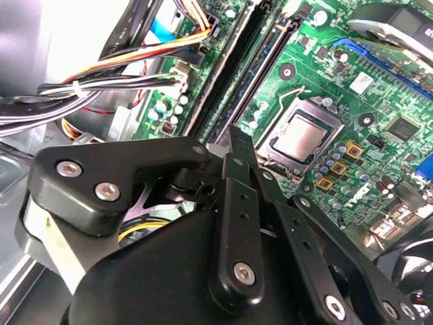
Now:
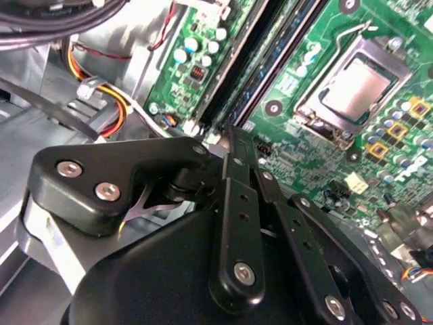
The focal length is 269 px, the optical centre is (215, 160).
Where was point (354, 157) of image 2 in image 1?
[307, 188]
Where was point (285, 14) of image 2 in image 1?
[236, 81]
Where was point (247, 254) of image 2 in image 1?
on the gripper
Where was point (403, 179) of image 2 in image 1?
[351, 205]
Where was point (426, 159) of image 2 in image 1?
[368, 189]
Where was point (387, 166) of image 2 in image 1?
[336, 195]
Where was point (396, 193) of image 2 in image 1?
[348, 216]
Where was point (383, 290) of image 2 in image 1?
on the gripper
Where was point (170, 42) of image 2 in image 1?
[146, 101]
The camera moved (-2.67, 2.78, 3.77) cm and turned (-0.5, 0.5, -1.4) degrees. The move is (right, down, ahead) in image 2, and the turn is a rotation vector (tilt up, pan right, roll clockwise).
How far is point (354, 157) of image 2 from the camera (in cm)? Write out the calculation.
Match in image 1: (307, 188)
Lens distortion: small
Without the rotation = (307, 188) rotated by (0.5, -0.5, 1.4) degrees = (304, 188)
Disparity in x = 304 - 354 = -50 px
Pixels from centre = 304 - 215 = 89 px
Depth = (focal length * move right - pixels from centre * move ahead) / disparity = (269 * (-2.67) - 89 * 3.77) / (-50) = (-718.23 - 335.53) / (-50) = -1053.76 / (-50) = 21.1 cm
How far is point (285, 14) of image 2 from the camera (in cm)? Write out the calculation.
Match in image 1: (236, 81)
Lens distortion: small
Without the rotation = (236, 81) rotated by (0.5, -0.5, 1.4) degrees = (236, 79)
Disparity in y = 79 - 14 = 65 px
Pixels from centre = 79 - 160 = -81 px
Depth = (focal length * move down - pixels from centre * move ahead) / disparity = (269 * 2.78 - (-81) * 3.77) / 65 = (747.82 - (-305.37)) / 65 = 1053.19 / 65 = 16.2 cm
